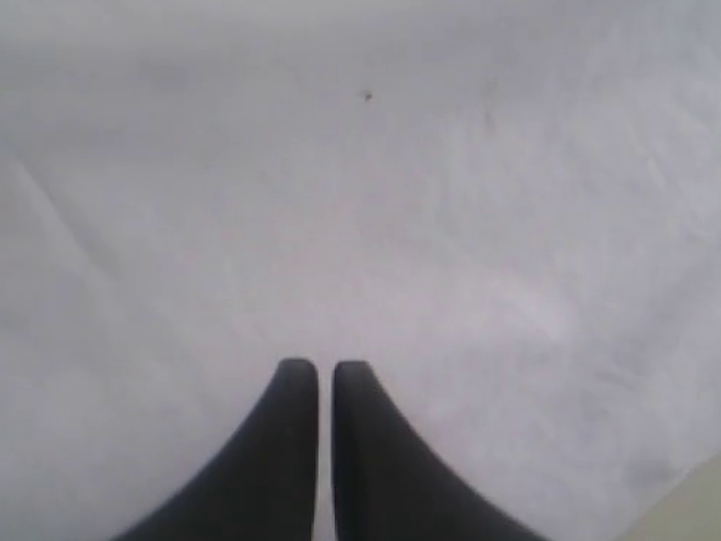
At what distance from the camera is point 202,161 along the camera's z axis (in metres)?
0.164

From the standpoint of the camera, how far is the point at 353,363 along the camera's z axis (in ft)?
0.386

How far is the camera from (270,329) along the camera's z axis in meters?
0.169

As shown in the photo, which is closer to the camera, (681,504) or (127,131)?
(127,131)

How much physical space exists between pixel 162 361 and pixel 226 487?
0.283 ft

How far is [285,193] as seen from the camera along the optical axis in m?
0.172

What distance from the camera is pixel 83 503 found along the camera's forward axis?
0.151m

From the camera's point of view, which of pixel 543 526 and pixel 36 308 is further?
pixel 543 526

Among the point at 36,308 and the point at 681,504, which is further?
the point at 681,504

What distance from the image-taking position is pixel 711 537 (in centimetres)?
22.2

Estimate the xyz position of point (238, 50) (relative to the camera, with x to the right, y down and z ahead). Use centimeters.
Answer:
(-2.8, -5.1, 16.8)

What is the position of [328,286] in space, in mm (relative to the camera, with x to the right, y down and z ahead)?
(-8, 4, 175)

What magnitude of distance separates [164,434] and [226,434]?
1.4cm

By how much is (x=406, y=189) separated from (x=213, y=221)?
0.166 feet

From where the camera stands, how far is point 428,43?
18.9 centimetres

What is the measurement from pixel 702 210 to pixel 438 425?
109 mm

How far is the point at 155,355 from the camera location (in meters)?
0.158

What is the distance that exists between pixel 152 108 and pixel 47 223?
34 mm

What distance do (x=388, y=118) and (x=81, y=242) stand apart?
0.080 metres

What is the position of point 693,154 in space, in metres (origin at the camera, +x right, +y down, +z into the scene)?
(0.101, -0.035, 0.225)

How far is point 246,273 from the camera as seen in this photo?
16.7 centimetres
